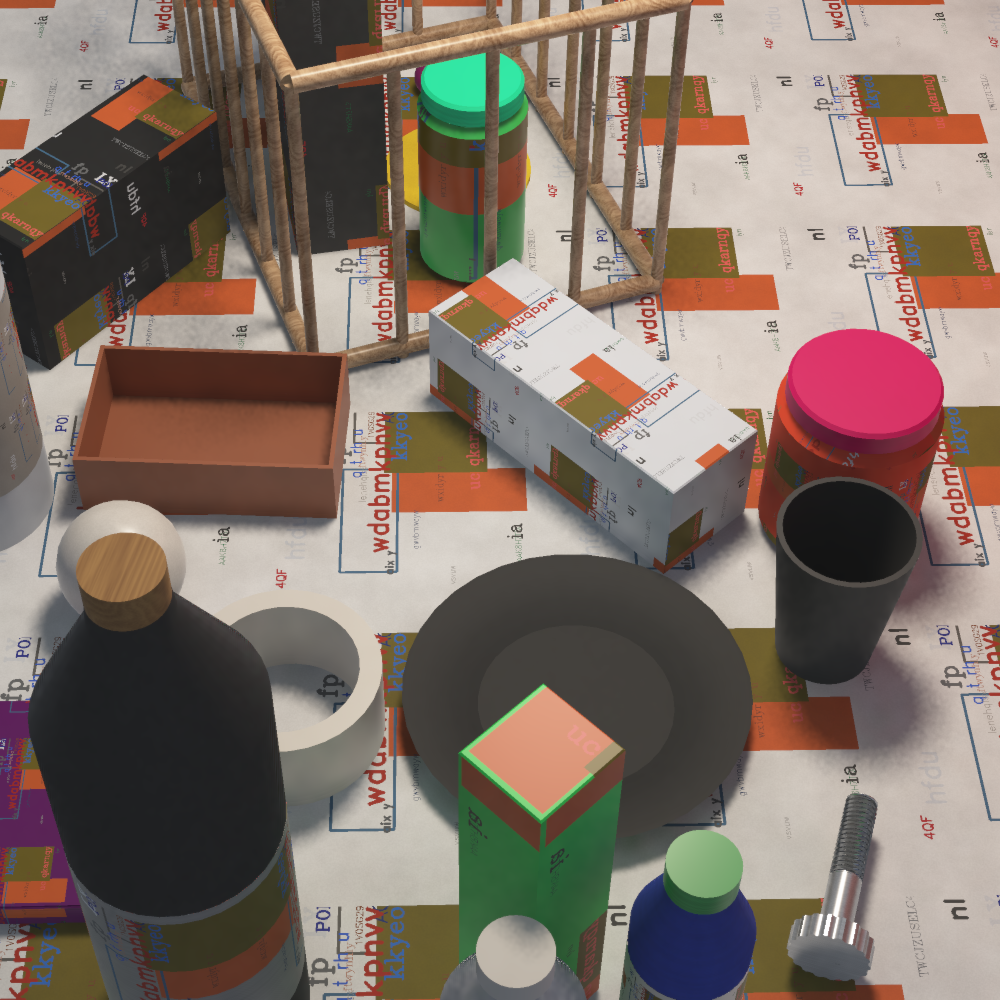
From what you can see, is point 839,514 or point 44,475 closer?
point 839,514

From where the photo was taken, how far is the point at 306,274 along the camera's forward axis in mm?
1068

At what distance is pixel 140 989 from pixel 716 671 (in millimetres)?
346

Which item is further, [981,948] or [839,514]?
[839,514]

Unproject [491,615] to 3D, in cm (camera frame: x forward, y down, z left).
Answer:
(100.4, 6.1, 0.4)

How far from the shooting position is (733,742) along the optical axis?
0.947 metres

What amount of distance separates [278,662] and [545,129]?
47.3cm

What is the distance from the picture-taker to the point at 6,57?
1338 millimetres

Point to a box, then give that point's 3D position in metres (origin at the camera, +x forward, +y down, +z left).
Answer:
(108, 214), at (1.110, -0.166, 0.228)

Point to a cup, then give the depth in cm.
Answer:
(846, 549), 98.8 cm

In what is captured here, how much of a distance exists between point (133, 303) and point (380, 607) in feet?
0.927

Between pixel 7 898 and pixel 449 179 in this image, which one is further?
pixel 449 179

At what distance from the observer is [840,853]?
897 mm

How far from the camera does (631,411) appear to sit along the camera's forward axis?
102.5 centimetres

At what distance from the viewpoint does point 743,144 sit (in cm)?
128.5

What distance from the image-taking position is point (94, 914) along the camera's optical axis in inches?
29.37

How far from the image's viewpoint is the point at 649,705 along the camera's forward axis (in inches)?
38.41

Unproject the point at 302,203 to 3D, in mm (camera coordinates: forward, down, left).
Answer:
(1031, -160, 107)

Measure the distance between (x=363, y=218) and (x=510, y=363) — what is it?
198 mm
